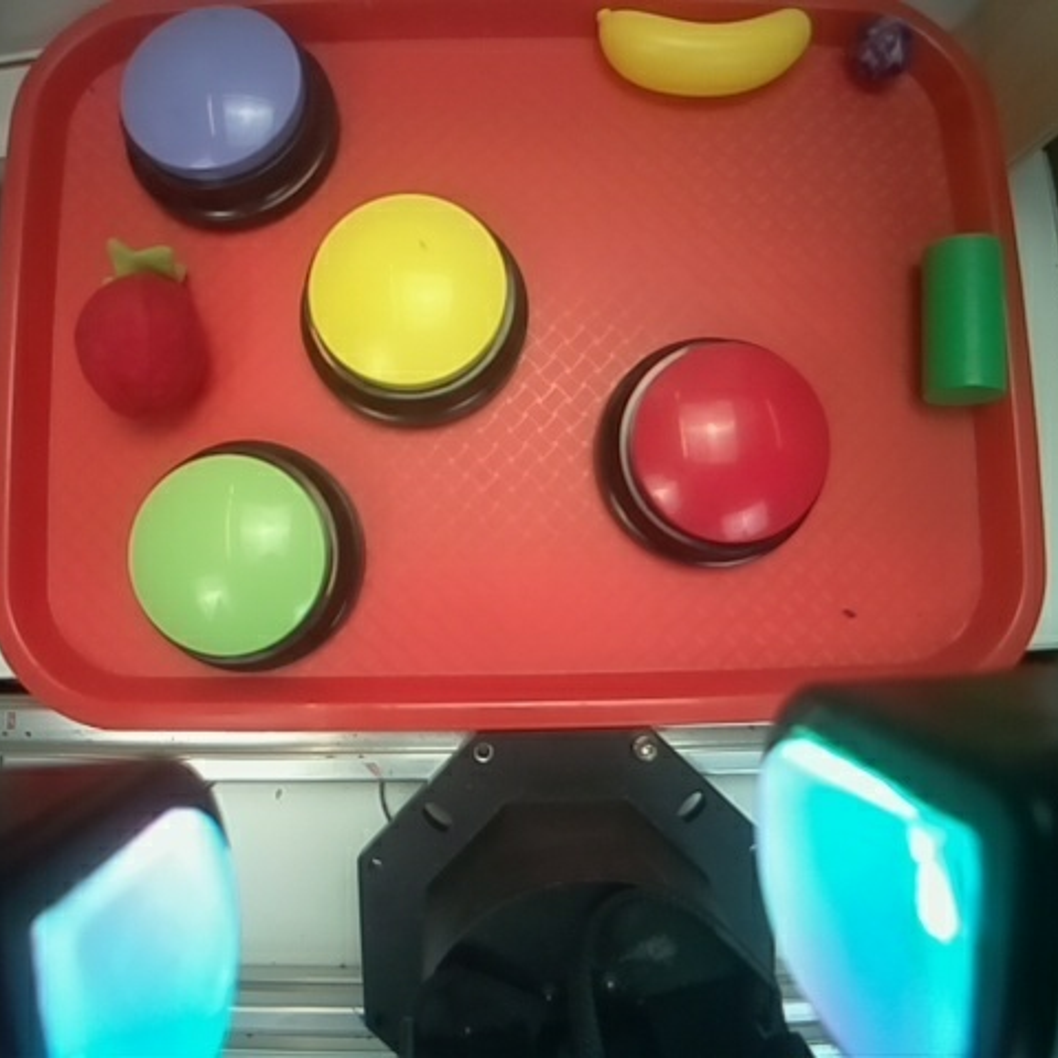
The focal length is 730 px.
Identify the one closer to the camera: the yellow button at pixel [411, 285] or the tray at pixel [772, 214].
The yellow button.
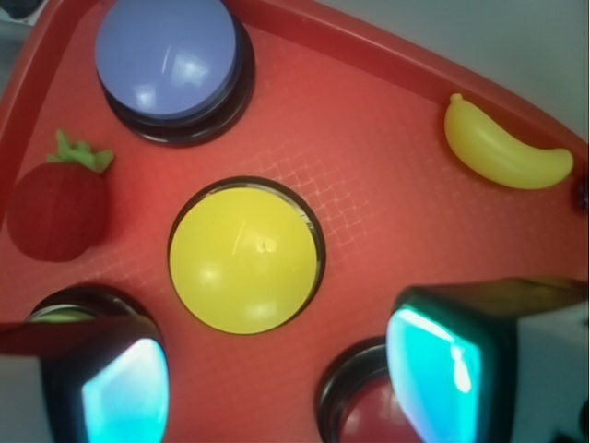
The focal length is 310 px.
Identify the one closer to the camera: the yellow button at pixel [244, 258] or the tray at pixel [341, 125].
The yellow button.
